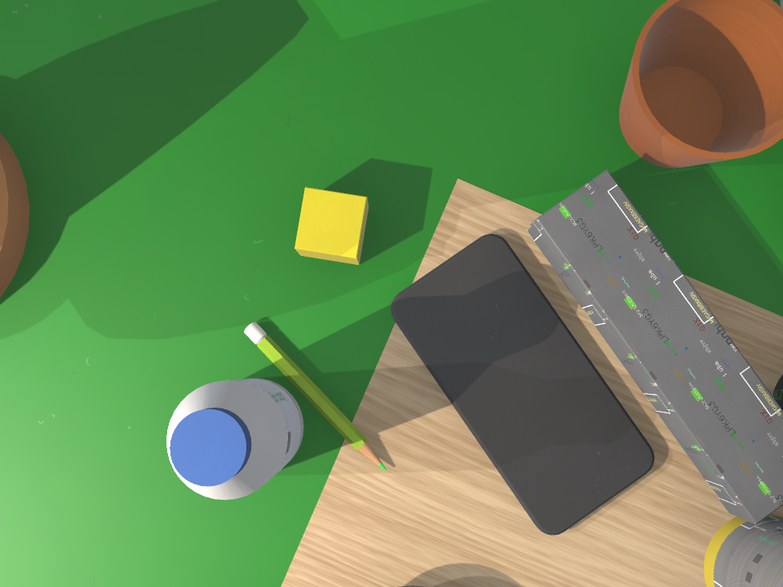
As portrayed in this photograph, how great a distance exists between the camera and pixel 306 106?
50.1 centimetres

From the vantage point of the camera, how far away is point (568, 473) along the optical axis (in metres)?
0.477

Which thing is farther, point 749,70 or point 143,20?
point 143,20

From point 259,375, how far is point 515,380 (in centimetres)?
13.3

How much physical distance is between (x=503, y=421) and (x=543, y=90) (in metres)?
0.178

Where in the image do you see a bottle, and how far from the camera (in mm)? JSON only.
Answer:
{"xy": [233, 436], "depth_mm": 365}

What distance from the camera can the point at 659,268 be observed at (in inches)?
17.94

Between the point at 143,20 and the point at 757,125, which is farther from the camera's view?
the point at 143,20

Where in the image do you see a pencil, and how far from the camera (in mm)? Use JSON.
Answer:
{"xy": [311, 391], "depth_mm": 481}

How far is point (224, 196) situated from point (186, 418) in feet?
0.543

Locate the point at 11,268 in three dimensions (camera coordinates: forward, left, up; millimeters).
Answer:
(483, 197, 13)

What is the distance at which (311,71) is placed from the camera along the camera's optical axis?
502 mm

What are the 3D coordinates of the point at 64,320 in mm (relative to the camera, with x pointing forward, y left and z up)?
(492, 173, -14)

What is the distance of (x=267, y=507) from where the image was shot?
484 mm

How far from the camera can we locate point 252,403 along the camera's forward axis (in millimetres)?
394

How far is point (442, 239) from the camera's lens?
0.495 metres

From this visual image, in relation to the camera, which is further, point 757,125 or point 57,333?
point 57,333

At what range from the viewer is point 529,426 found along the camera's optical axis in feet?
1.571

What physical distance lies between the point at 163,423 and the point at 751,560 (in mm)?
295
